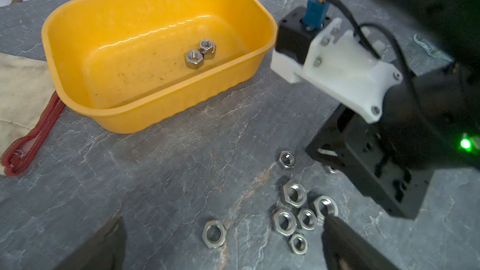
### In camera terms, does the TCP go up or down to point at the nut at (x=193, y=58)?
Up.

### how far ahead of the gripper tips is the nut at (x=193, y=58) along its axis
Roughly 23.0 centimetres.

